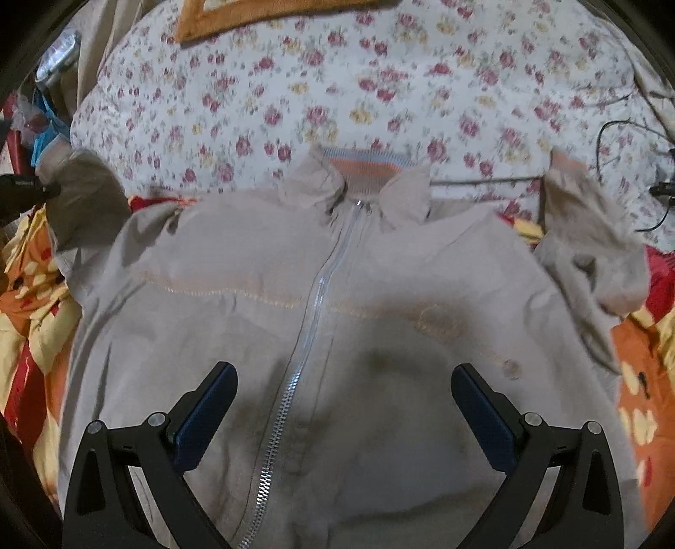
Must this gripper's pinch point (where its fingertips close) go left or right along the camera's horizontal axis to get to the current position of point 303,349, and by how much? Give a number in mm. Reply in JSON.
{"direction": "left", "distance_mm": 25}

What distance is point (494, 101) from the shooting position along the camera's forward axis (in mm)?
237

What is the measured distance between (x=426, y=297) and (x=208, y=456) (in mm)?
178

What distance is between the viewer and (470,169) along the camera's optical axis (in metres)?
0.268

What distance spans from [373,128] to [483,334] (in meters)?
0.262

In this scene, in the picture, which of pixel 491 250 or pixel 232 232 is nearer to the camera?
pixel 491 250

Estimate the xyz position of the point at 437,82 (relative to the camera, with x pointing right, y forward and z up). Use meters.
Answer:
(0.127, 0.248, 0.275)

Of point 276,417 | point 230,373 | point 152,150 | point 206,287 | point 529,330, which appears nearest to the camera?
point 230,373

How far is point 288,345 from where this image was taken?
16.2cm

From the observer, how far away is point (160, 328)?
16.5 centimetres

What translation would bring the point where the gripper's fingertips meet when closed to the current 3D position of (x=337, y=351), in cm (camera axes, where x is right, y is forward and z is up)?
(-0.4, 2.9, -0.2)

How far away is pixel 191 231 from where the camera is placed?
25.5 centimetres

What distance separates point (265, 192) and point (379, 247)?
0.168m

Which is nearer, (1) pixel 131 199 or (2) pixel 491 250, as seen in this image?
(2) pixel 491 250

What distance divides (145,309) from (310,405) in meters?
0.163

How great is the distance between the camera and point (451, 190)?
0.288m

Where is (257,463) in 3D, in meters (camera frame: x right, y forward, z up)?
(-0.043, 0.106, -0.090)

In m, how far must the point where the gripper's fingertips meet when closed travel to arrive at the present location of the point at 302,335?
0.046

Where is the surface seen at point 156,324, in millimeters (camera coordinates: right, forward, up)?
(-148, 167, -28)

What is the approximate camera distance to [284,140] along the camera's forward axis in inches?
11.56

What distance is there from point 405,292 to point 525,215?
0.247 m

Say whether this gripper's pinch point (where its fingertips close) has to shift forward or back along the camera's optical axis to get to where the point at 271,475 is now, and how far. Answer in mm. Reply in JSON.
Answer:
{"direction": "back", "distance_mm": 27}

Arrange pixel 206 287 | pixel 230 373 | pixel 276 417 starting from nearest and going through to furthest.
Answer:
pixel 230 373
pixel 276 417
pixel 206 287

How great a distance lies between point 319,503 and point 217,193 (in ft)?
1.299

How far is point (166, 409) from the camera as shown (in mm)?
121

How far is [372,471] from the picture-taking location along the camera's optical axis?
0.105 metres

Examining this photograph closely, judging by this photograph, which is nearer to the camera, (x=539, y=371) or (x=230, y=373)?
(x=230, y=373)
